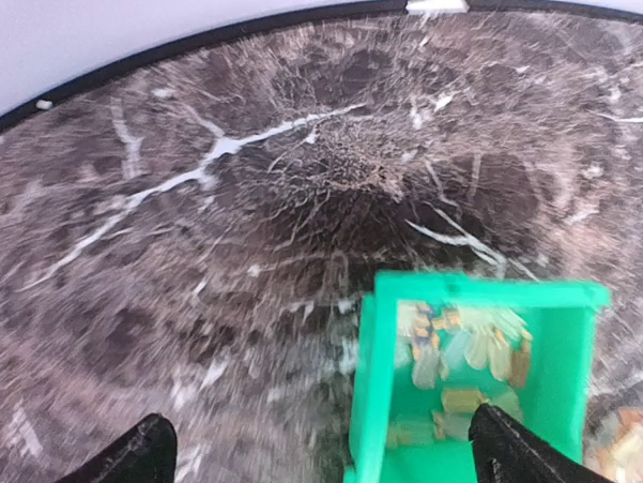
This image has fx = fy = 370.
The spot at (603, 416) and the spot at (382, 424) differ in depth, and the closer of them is the spot at (382, 424).
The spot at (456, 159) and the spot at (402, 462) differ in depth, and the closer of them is the spot at (402, 462).
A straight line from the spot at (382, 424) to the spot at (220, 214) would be 158 mm long.
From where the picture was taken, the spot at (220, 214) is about 231 mm away.
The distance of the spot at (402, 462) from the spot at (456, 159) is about 210 mm.
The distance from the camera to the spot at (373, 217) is 238 mm.
